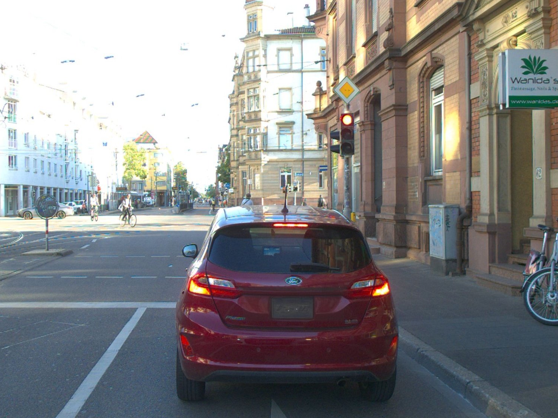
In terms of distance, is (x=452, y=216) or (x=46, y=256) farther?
(x=46, y=256)

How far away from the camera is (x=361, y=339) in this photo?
4134 millimetres

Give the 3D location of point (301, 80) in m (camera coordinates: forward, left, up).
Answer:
(62.62, -2.34, 12.72)

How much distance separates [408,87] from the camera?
14.7m

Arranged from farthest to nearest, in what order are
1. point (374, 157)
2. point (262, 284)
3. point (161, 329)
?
point (374, 157), point (161, 329), point (262, 284)

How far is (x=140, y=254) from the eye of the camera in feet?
54.9

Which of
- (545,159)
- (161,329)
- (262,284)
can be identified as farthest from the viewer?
(545,159)

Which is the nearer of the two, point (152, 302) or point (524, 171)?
point (152, 302)

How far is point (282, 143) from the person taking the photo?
63.3m

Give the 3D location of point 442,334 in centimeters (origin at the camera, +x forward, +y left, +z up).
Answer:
(666, -178, -131)

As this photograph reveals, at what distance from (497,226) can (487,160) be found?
1.10 m

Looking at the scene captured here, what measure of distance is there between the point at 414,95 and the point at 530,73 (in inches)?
261

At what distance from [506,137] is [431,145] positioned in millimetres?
3497

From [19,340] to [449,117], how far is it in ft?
29.7

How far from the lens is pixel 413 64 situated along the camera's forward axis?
46.7 feet

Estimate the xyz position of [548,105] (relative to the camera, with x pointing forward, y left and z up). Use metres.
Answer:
(7.78, -3.42, 1.25)

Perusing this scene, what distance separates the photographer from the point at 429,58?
13250 mm

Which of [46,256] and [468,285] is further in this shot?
[46,256]

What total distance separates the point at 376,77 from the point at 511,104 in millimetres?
8773

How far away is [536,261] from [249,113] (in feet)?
184

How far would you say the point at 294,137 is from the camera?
62705 millimetres

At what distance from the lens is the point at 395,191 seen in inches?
585

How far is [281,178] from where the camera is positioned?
68604mm
